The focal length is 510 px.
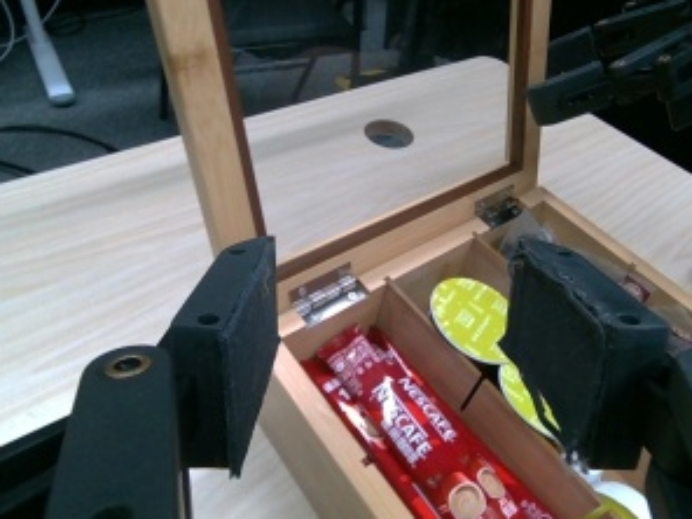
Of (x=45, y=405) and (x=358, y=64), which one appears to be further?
(x=45, y=405)

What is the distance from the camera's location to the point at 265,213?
23.2cm

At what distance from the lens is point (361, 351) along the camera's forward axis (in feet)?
0.85

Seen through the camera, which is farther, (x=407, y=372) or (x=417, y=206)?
(x=417, y=206)

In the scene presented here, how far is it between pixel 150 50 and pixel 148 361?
78.22 inches

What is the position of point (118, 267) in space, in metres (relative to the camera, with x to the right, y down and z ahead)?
(-0.155, 0.005, 0.347)

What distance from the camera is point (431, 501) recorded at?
8.49 inches

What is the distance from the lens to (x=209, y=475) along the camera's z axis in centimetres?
26.4

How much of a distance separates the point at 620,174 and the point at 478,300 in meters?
0.33

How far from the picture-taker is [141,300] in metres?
0.33

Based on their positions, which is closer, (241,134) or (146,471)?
(146,471)

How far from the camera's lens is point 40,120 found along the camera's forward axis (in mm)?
1439

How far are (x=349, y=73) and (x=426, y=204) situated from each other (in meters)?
0.09

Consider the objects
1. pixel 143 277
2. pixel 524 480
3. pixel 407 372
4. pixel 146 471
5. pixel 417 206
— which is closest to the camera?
pixel 146 471

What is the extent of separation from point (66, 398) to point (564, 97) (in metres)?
0.32

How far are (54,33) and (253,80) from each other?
1996 millimetres

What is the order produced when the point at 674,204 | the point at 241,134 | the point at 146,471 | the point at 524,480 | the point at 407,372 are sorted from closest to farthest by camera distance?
the point at 146,471 → the point at 241,134 → the point at 524,480 → the point at 407,372 → the point at 674,204

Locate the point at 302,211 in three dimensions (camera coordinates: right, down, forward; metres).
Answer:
(-0.021, -0.023, 0.244)

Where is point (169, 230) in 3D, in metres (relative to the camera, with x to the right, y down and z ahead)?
(-0.130, -0.022, 0.376)

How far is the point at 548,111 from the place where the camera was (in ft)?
0.89

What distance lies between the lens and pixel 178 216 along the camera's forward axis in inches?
15.25

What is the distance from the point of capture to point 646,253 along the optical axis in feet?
1.39

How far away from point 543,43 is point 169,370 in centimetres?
30.6
